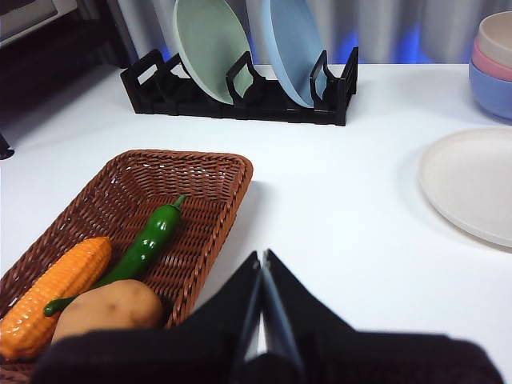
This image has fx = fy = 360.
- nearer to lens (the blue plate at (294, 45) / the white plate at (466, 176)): white plate
